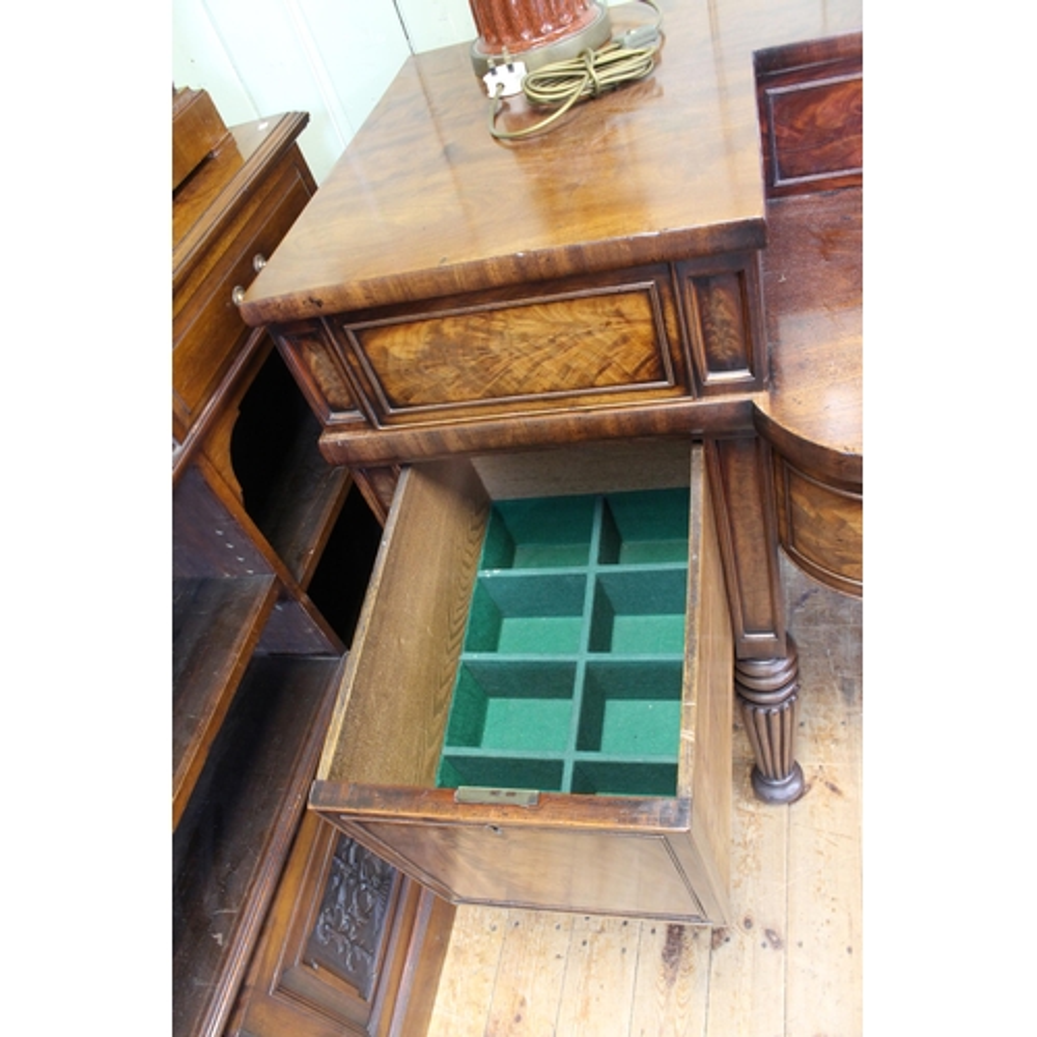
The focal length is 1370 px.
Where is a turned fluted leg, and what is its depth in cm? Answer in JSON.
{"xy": [755, 610], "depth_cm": 157.3}
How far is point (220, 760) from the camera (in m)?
1.629
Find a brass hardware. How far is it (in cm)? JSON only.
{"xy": [496, 797], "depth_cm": 126.4}
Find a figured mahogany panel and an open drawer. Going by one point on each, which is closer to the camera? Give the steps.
Figured mahogany panel: at (546, 867), depth ≈ 135.7 cm
Open drawer: at (544, 685), depth ≈ 166.6 cm
Depths: 135.7 < 166.6
Closer: figured mahogany panel
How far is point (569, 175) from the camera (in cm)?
134.1
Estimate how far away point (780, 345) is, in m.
1.358
